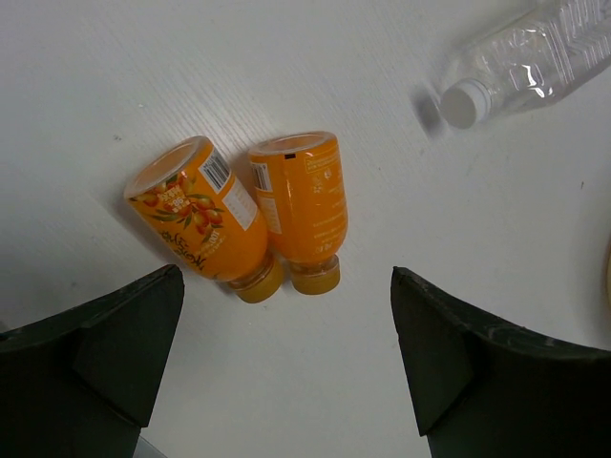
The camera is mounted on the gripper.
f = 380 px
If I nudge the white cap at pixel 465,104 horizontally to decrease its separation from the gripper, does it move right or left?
left
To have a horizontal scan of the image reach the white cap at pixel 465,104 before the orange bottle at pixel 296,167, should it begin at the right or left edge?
right
